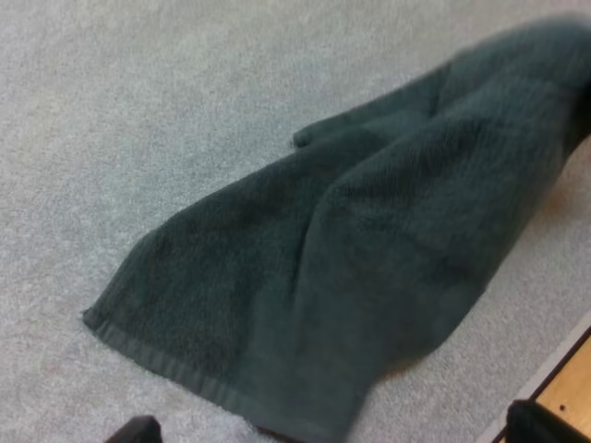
range delta pixel (x=352, y=109) minus pixel (x=385, y=257):
0.063 meters.
line length pixel (x=551, y=141) to pixel (x=352, y=109):
0.145 meters.
proximity winner pixel (x=287, y=415) vs pixel (x=148, y=78):
Pixel (x=287, y=415).
range to pixel (x=551, y=141):
0.377 meters.
pixel (x=376, y=218) depth from viewpoint:
0.377 meters.
pixel (x=355, y=376) / pixel (x=148, y=78) distance:
0.277 meters.
